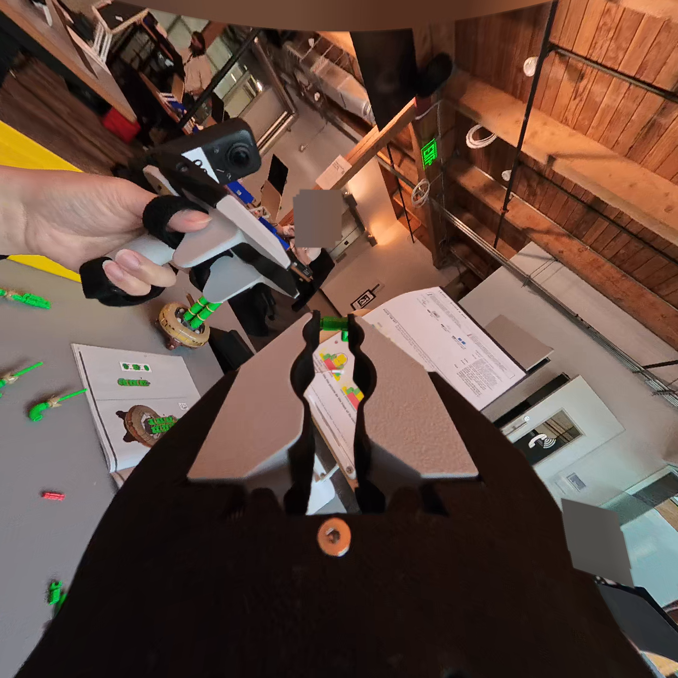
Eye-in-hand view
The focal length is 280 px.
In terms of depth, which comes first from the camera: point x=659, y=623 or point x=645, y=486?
point x=659, y=623
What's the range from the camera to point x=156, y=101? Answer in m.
3.62 metres
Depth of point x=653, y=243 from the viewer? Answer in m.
2.78 metres
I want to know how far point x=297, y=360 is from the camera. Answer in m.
0.10 metres
